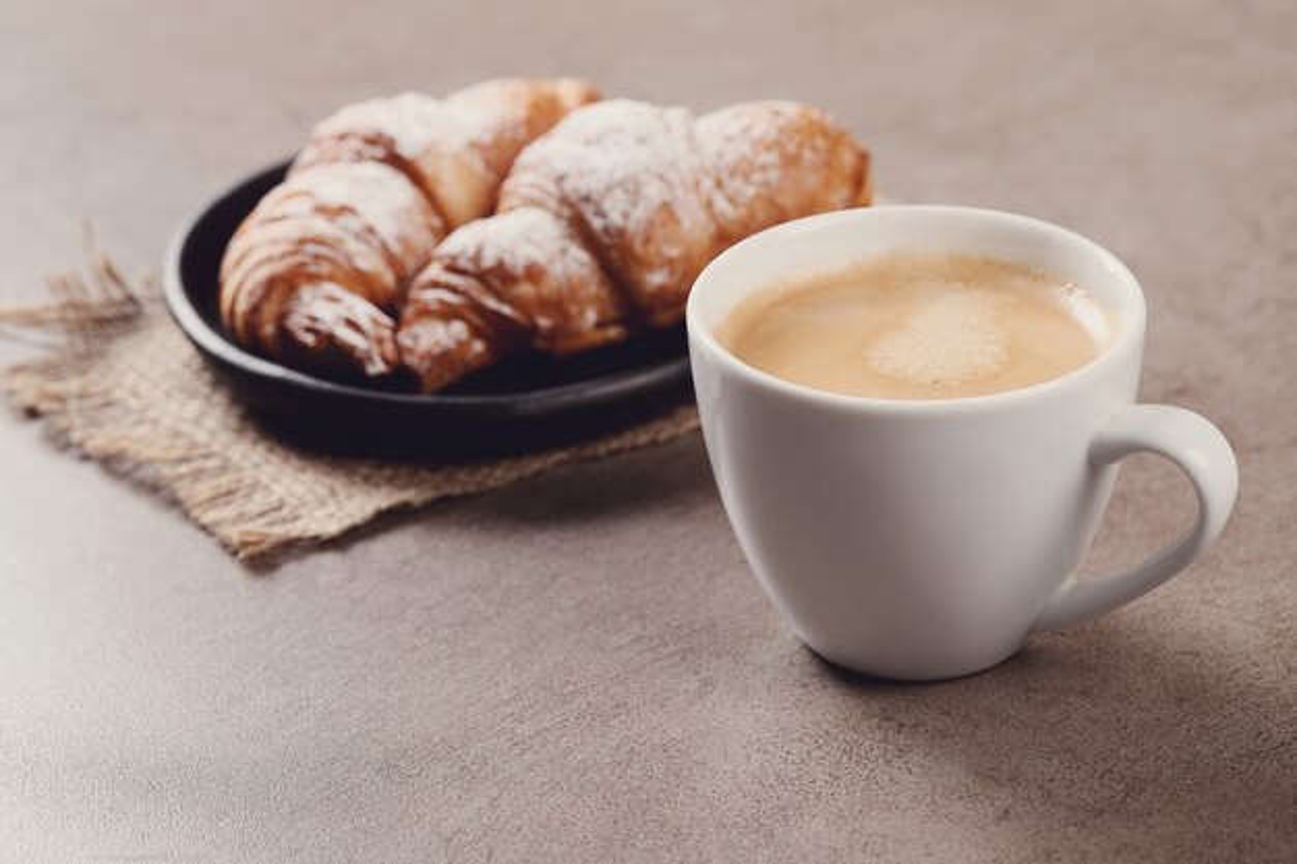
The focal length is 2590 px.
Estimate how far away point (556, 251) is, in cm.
62.7
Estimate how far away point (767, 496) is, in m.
0.497
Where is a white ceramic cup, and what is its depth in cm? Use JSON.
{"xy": [937, 473], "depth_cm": 47.7}
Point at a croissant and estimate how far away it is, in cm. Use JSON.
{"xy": [616, 228], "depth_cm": 62.8}
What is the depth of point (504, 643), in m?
0.541
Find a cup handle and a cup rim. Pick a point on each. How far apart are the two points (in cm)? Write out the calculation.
Cup handle: pixel (1179, 554), depth ≈ 48.9 cm
Cup rim: pixel (894, 402), depth ≈ 47.1 cm
Difference across the image ≈ 6.3 cm
Depth difference = 48.9 - 47.1 = 1.8 cm
Total distance = √(difference across the image² + depth difference²) = √(6.3² + 1.8²) = 6.6 cm
